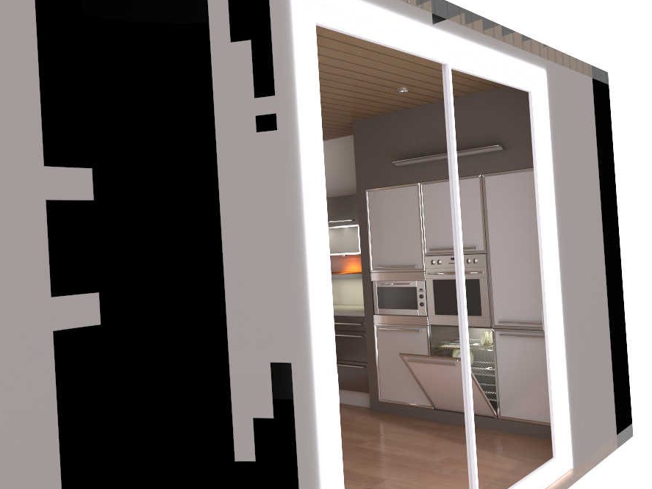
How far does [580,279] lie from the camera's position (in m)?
4.51

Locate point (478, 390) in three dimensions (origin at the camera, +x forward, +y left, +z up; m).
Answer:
(5.04, -1.18, -1.13)

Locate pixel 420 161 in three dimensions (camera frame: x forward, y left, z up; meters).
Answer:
(5.49, -0.80, 0.70)

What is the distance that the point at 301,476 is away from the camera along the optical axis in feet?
8.05

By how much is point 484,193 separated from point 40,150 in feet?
12.9

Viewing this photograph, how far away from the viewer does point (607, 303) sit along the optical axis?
487 cm

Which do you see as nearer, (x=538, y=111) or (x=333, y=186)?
(x=538, y=111)

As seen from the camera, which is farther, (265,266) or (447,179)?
(447,179)

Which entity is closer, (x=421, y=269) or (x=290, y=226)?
(x=290, y=226)

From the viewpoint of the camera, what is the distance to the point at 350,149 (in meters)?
6.86

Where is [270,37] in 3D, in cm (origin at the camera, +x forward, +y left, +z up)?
(243, 21, 78)

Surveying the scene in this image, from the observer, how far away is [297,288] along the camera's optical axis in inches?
97.7

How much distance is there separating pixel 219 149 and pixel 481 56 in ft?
6.57

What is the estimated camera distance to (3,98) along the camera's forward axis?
1.72 m

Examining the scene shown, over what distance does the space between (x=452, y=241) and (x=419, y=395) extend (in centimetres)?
139

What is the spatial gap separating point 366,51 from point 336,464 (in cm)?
239

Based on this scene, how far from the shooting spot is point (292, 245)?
2476 millimetres

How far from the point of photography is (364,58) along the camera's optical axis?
13.2 ft

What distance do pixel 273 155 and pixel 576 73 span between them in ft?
10.3

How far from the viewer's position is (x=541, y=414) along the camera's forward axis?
493cm

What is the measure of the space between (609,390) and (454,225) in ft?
7.54

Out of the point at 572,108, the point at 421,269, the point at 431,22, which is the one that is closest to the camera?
the point at 431,22

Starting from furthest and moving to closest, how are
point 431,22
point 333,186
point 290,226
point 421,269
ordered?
point 333,186, point 421,269, point 431,22, point 290,226
